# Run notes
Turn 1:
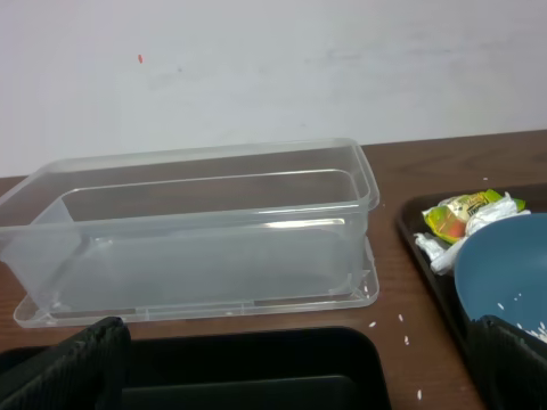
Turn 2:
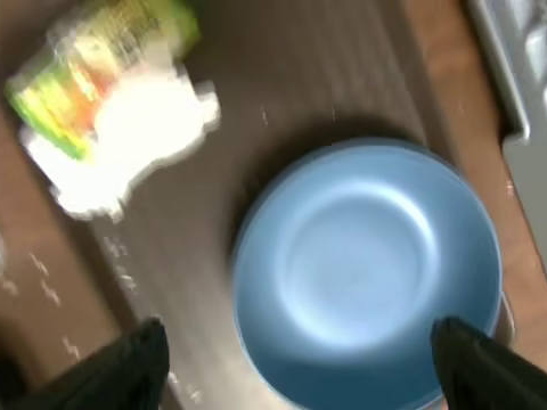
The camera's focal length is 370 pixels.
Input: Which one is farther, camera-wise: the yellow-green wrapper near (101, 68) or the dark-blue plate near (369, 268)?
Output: the dark-blue plate
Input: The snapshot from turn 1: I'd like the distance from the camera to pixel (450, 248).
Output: about 32 cm
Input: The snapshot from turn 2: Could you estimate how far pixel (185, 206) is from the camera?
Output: about 29 cm
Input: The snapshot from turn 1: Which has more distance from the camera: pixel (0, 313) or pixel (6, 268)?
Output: pixel (6, 268)
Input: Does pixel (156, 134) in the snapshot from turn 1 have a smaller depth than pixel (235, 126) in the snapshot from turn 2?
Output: no
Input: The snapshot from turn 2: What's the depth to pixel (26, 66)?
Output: about 27 cm
